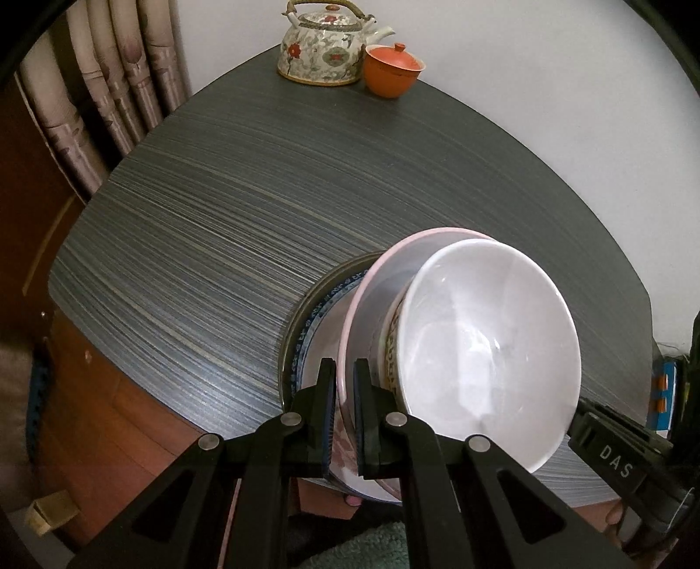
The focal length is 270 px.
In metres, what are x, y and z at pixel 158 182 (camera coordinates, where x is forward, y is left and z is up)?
(0.209, 0.196, 0.116)

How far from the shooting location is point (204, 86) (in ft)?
1.724

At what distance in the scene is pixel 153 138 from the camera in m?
0.223

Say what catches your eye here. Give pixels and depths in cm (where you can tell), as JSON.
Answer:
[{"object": "pleated curtain", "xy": [109, 88]}, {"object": "pink-rimmed plate", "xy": [393, 280]}, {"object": "flowered teapot", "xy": [326, 47]}, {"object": "dark striped table", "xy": [218, 218], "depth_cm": 21.2}, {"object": "blue-patterned plate", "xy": [323, 315], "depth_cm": 18.0}, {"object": "dark plate", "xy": [297, 315], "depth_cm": 18.6}]

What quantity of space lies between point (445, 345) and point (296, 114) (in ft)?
0.986

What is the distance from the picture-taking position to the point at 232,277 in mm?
201

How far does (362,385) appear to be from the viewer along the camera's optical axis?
0.091 meters

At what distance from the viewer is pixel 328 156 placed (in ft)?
0.839

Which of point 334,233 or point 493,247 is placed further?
point 334,233

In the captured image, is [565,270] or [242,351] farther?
[565,270]

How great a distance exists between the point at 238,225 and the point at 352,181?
118 millimetres

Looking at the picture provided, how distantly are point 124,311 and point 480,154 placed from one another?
46.3 centimetres

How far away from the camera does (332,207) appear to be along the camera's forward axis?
0.779 ft

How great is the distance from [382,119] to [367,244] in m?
0.196

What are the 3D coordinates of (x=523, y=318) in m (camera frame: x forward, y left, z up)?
(0.128, -0.097, -0.013)

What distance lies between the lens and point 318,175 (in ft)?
0.807

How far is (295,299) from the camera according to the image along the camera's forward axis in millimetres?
206

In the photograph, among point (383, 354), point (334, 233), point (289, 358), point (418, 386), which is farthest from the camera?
point (334, 233)
